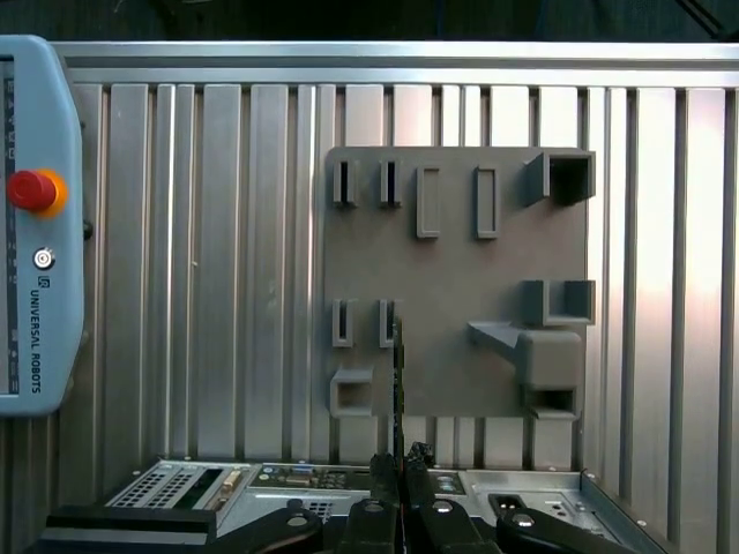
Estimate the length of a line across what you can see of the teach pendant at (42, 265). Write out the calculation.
Real size ≈ 28.8 cm
Endpoints: (42, 38), (42, 414)
Size in the image = 414 - 38 = 376 px
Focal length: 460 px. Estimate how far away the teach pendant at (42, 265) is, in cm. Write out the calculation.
Depth = focal length × real size / size in the image = 460 × 28.8 / 376 = 35.2 cm
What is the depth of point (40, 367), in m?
0.346
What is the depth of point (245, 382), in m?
0.378
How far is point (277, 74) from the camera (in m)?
0.376
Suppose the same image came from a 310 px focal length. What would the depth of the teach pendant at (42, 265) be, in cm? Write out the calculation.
Depth = focal length × real size / size in the image = 310 × 28.8 / 376 = 23.7 cm
